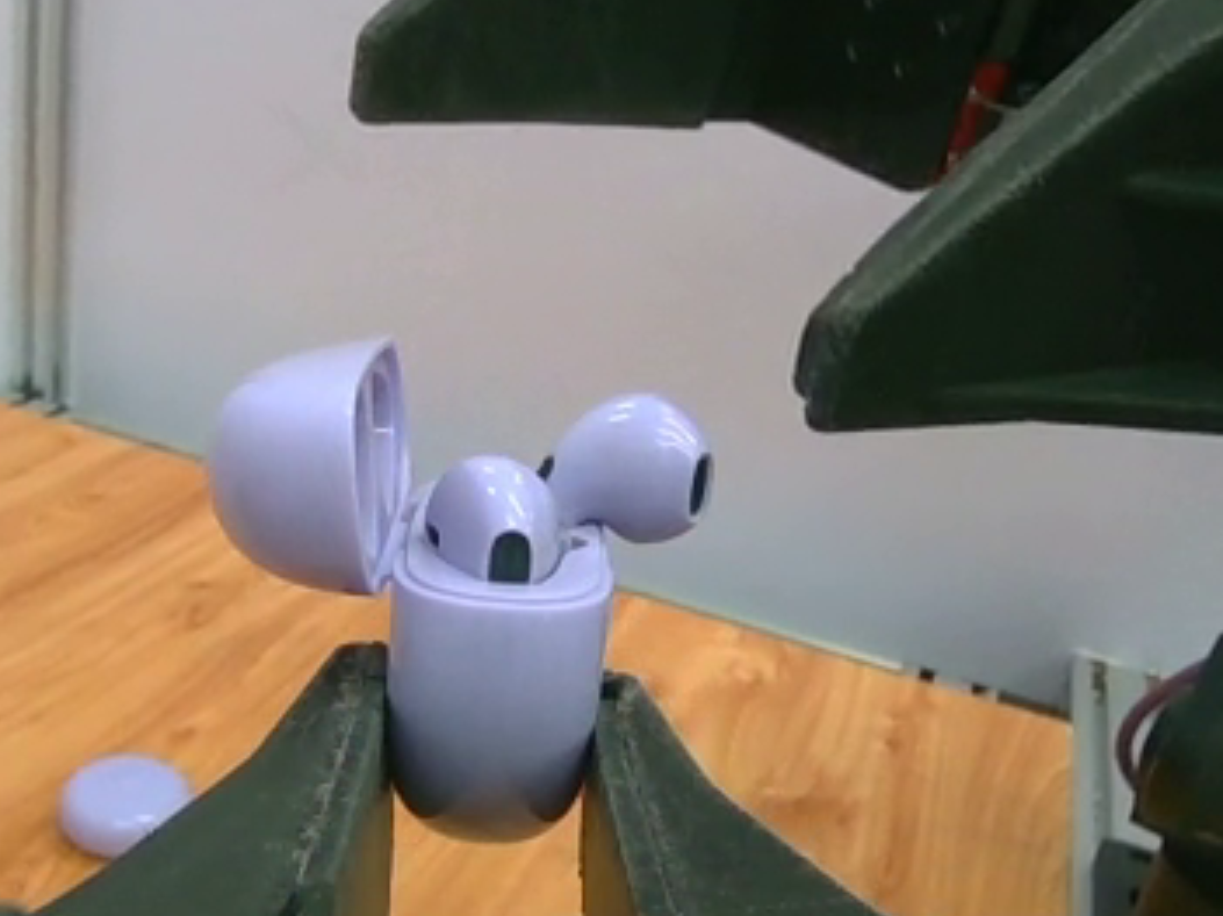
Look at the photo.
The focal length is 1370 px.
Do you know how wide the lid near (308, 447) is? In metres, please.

0.019 m

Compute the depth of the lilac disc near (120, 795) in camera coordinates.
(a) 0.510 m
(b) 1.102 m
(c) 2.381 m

a

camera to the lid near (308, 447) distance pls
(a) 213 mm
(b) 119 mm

b

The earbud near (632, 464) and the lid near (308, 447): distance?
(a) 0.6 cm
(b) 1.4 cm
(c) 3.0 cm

c

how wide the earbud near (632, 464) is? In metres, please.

0.015 m

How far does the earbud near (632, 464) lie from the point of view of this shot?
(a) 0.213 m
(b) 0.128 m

b

